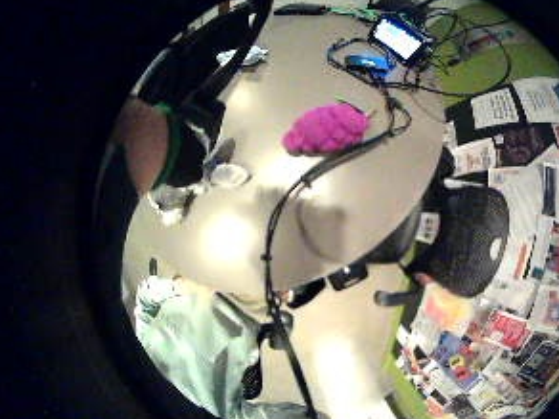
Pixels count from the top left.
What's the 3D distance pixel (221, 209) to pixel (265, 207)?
80 millimeters.
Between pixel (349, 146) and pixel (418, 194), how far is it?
174 millimeters.
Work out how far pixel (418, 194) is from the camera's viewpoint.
217 millimeters.
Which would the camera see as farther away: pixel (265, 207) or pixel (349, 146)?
Pixel (265, 207).
